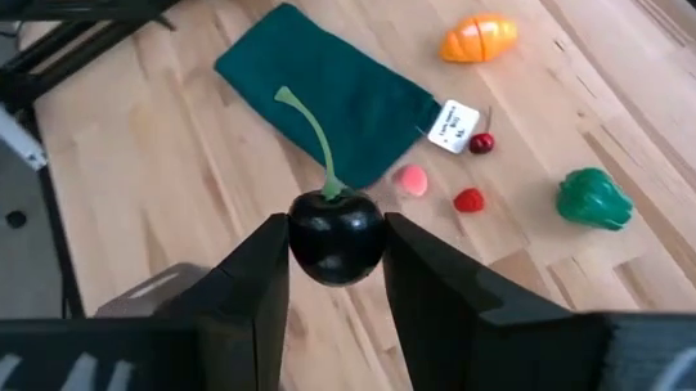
1. Depth of the dark cherry at [335, 237] from the viewer?
A) 4.8 cm
B) 9.7 cm
B
2. fingertips—the green toy vegetable at [592, 197] distance?
A) 32.0 cm
B) 99.1 cm
C) 56.3 cm
A
3. Report fingertip-to-small white tag at [453, 125] range.
A) 84.8 cm
B) 132.5 cm
C) 54.2 cm
D) 34.7 cm
D
4. Please report the left/right offset of the dark cherry at [335, 237] from the gripper.
Left 0.3 cm
